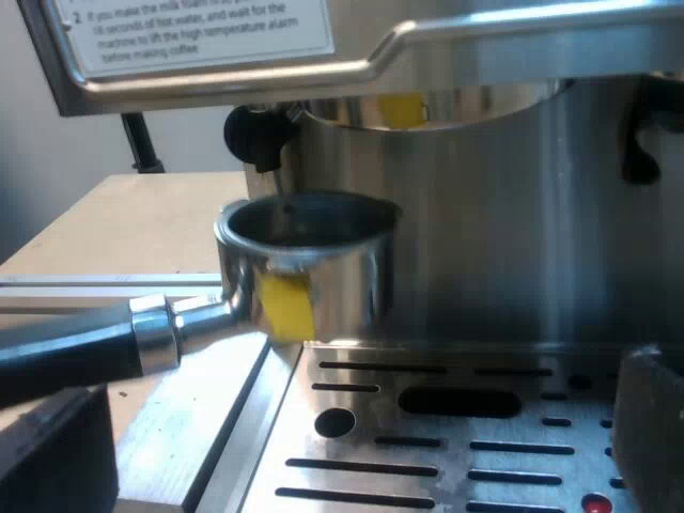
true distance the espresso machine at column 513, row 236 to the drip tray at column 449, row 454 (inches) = 4.0
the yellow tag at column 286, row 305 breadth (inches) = 0.7
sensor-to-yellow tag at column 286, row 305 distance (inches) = 8.1
